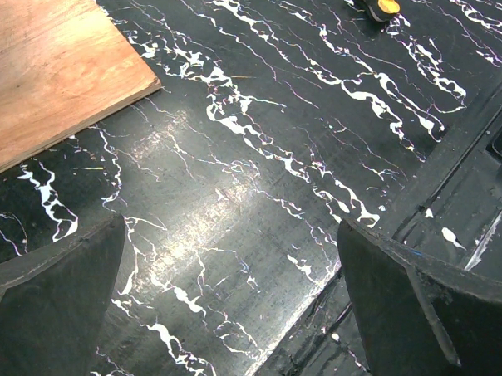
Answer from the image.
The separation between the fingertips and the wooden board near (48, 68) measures 33 centimeters.
